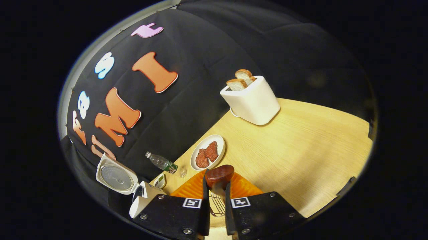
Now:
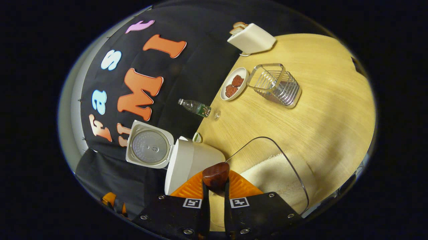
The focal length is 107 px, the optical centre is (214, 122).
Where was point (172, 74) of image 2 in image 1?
[151, 111]
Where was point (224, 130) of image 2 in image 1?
hidden
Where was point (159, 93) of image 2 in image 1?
[134, 127]
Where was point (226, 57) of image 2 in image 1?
[215, 103]
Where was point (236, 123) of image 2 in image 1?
hidden
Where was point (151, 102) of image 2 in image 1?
[125, 132]
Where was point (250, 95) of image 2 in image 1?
hidden
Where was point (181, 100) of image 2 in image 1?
[148, 154]
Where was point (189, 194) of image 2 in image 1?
on the gripper
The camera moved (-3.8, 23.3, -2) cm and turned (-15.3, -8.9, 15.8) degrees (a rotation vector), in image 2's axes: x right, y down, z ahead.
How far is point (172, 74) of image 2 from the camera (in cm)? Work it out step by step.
Match in image 1: (151, 111)
Lens distortion: too large to triangulate
Depth ≈ 60.3 cm
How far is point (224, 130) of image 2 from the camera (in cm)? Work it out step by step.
Match in image 1: hidden, so can't triangulate
Depth ≈ 47.6 cm
